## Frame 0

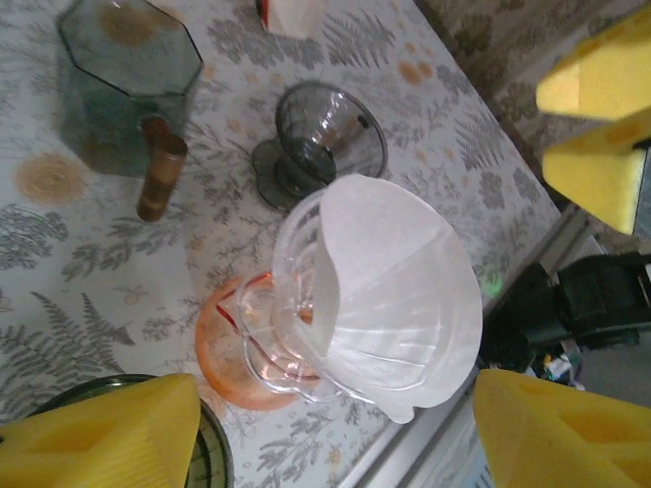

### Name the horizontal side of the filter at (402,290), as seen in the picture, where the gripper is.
left

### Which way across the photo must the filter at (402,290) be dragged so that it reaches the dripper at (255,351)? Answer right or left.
left

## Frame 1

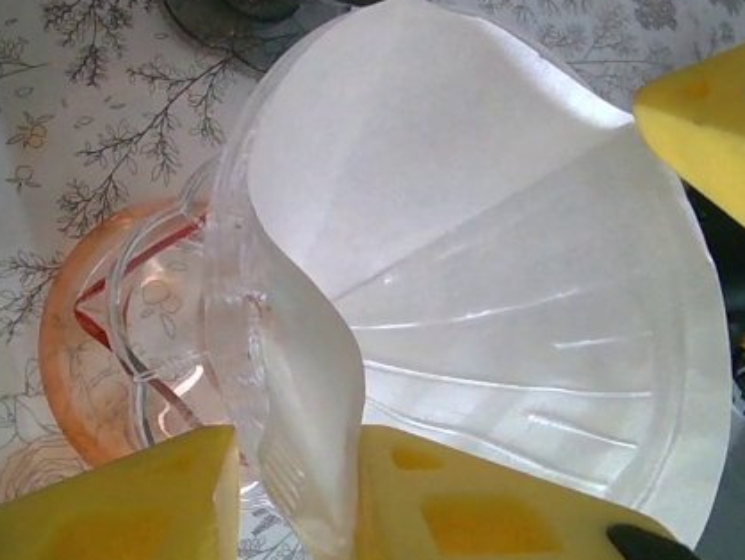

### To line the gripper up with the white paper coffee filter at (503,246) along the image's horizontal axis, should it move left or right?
right

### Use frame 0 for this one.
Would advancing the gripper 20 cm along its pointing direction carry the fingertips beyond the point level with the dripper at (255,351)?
yes

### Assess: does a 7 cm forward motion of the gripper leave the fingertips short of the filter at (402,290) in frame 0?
yes

